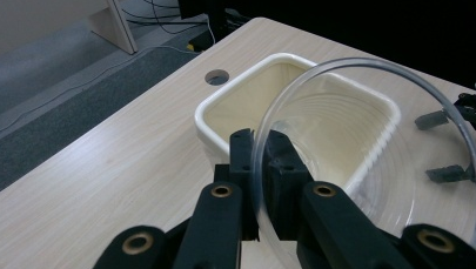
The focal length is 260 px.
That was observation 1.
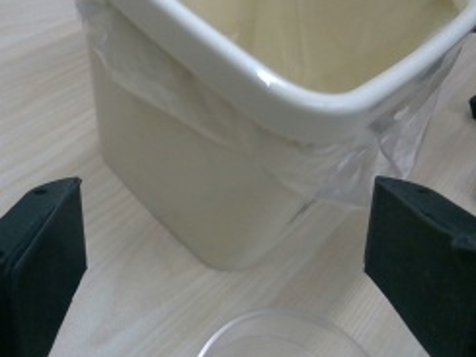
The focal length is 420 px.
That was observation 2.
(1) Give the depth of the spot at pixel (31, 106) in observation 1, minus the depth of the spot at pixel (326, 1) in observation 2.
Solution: 46.7 inches.
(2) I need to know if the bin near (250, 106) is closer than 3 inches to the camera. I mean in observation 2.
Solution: No.
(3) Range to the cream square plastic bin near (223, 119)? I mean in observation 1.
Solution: Approximately 11.4 inches.
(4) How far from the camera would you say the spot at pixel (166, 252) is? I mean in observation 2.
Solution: Approximately 10.2 inches.
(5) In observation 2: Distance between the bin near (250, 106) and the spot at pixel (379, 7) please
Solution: Approximately 6.1 inches.
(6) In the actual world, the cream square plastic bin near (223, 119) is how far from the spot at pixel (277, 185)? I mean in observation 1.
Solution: Approximately 8.4 inches.
